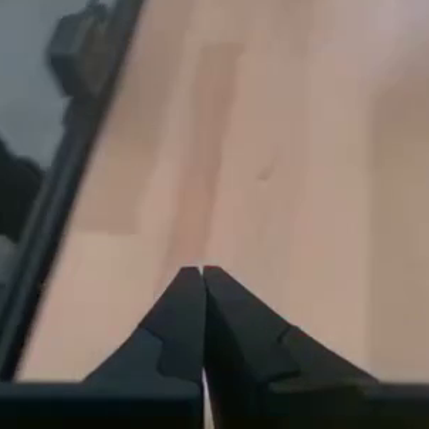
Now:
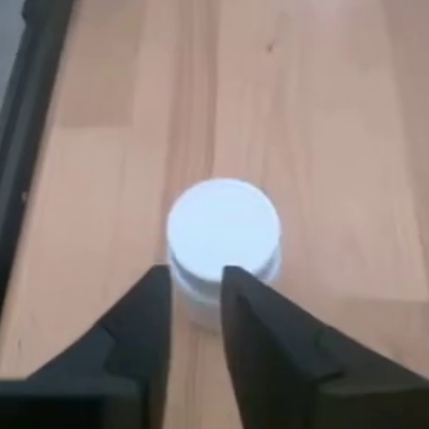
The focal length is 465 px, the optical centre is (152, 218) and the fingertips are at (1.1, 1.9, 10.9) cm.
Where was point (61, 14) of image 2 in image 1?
[90, 128]
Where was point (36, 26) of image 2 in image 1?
[71, 132]
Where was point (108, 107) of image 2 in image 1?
[121, 217]
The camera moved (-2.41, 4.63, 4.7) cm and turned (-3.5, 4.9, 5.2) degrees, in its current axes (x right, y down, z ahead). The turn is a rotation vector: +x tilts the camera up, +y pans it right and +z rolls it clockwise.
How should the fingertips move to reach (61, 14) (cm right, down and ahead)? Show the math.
Same point in image 1: (90, 128)
Lens distortion: small
Corrected for the turn = (90, 128) rotated by (3.5, -4.9, -5.2) degrees = (38, 104)
Parallax in y = 104 − 14 = 90 px
Pixels from centre = 104 − 218 = -114 px
Depth = (focal length × move down − pixels from centre × move ahead) / parallax = (465 × 4.63 − (-114) × 4.7) / 90 = (2152.95 − (-535.8)) / 90 = 2688.75 / 90 = 29.9 cm
Right of the camera = (x − centre x) × depth / focal length = (61 − 152) × 29.9 / 465 = -5.9 cm
Down from the camera = (y − centre y) × depth / focal length = (14 − 218) × 29.9 / 465 = -13.1 cm
Offset = (right, down, depth) − fingertips = (-5.9, -13.1, 29.9) − (1.1, 1.9, 10.9) = (-7.0, -15.0, 19.0) cm
Between the fingers? no
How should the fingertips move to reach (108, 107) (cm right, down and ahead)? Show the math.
Same point in image 1: (121, 217)
Lens distortion: small
Corrected for the turn = (121, 217) rotated by (3.5, -4.9, -5.2) degrees = (79, 193)
Parallax in y = 193 − 107 = 86 px
Pixels from centre = 193 − 218 = -25 px
Depth = (focal length × move down − pixels from centre × move ahead) / parallax = (465 × 4.63 − (-25) × 4.7) / 86 = (2152.95 − (-117.5)) / 86 = 2270.45 / 86 = 26.4 cm
Right of the camera = (x − centre x) × depth / focal length = (108 − 152) × 26.4 / 465 = -2.5 cm
Down from the camera = (y − centre y) × depth / focal length = (107 − 218) × 26.4 / 465 = -6.3 cm
Offset = (right, down, depth) − fingertips = (-2.5, -6.3, 26.4) − (1.1, 1.9, 10.9) = (-3.6, -8.2, 15.5) cm
Between the fingers? no
